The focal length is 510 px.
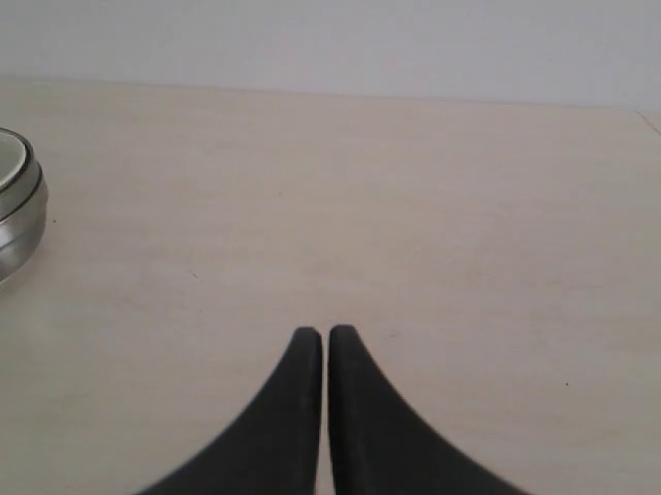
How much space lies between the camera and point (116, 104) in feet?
1.964

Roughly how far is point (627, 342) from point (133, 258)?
35.4 centimetres

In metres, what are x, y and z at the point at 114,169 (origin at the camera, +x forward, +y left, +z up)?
(0.487, 0.204, 0.055)

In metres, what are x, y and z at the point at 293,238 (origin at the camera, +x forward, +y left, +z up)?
(0.414, 0.029, -0.010)

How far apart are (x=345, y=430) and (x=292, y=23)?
1.895 ft

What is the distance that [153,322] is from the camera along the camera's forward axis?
0.337 metres

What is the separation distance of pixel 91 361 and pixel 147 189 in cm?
19.7

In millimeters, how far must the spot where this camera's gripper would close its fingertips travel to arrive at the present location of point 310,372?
28

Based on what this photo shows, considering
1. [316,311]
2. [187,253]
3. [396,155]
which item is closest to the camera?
[316,311]

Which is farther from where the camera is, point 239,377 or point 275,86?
point 275,86

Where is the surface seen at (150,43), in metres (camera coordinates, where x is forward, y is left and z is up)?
(0.612, 0.213, 0.219)

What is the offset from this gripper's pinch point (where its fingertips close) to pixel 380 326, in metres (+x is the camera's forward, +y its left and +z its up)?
(0.224, -0.035, -0.035)

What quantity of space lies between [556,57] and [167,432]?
56.8 centimetres

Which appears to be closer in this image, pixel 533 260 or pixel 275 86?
pixel 533 260

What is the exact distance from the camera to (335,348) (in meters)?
0.106

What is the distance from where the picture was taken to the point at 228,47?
61.2cm

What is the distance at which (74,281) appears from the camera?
0.368 m

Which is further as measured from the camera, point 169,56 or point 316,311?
point 169,56

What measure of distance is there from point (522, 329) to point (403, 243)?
112 millimetres

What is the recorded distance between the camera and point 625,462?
0.903ft

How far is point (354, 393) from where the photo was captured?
0.086m

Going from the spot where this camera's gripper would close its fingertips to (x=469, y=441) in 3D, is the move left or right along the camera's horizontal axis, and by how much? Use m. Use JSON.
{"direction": "right", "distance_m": 0.077}

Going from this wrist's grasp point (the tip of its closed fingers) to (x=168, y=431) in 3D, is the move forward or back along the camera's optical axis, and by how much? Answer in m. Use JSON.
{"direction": "forward", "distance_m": 0.156}

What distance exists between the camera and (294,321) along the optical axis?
0.344 m

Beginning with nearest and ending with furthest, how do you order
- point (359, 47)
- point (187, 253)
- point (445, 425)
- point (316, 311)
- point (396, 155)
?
point (445, 425) < point (316, 311) < point (187, 253) < point (396, 155) < point (359, 47)

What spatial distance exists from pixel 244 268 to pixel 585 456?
0.247 meters

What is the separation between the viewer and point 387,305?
0.359 m
